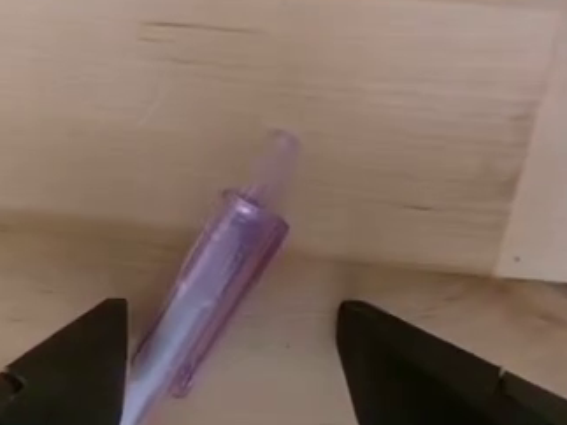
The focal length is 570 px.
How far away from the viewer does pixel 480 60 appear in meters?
0.09

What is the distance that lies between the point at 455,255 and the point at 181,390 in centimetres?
5.6

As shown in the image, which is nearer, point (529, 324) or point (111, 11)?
point (111, 11)

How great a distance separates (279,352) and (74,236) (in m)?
0.04

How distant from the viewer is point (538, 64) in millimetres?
95

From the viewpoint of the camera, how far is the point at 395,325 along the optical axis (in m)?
0.10

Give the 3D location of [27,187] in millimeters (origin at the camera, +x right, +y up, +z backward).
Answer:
(-45, 5, -95)

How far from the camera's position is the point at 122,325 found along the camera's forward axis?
3.61 inches

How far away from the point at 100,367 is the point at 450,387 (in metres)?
0.05

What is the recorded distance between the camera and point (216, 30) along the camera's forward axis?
0.294 ft

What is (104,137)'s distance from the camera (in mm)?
93

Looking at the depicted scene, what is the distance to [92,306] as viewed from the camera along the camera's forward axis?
0.10 metres

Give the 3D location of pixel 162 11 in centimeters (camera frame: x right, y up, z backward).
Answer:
(-1.9, 3.2, -8.8)

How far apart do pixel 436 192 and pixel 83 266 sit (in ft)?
0.21

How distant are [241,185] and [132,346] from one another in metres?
0.04

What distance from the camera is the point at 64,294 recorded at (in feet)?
0.33

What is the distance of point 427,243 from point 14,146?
0.240 feet

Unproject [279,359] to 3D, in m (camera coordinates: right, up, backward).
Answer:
(-0.001, -0.028, -0.108)

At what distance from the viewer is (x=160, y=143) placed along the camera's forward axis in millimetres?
94
